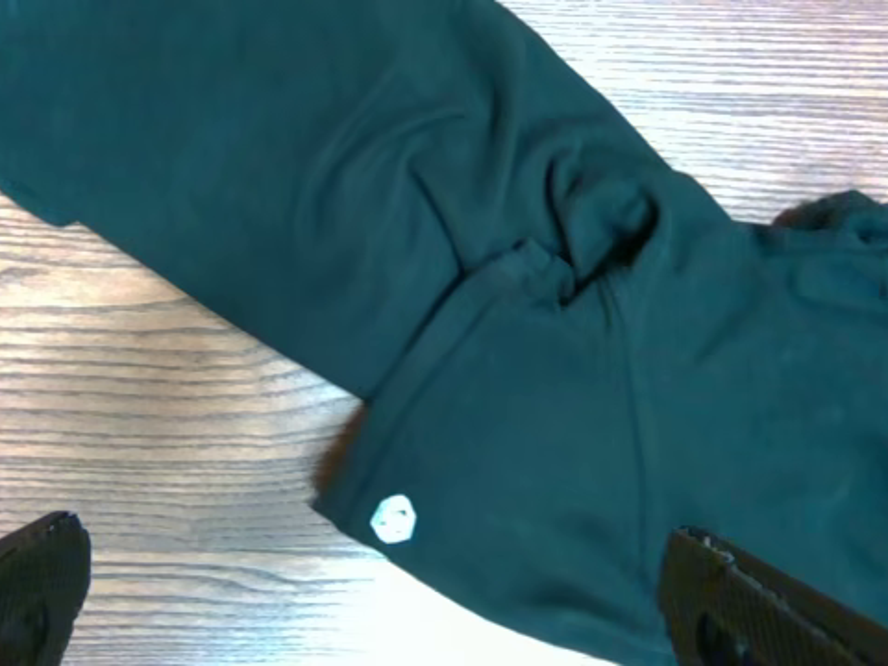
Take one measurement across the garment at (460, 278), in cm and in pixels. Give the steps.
True span ≈ 22.6 cm
Endpoints: (339, 525), (566, 65)
Span in the image = sqrt((566 - 339)^2 + (525 - 65)^2) = 513 px
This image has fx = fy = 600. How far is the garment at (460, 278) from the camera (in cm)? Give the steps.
Depth = focal length * true span / span in the image = 600 * 22.6 / 513 = 26.4 cm
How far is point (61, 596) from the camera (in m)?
0.089
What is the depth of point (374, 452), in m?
0.264
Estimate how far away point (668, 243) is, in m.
0.265
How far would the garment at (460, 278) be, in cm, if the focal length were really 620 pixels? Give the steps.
Depth = focal length * true span / span in the image = 620 * 22.6 / 513 = 27.3 cm
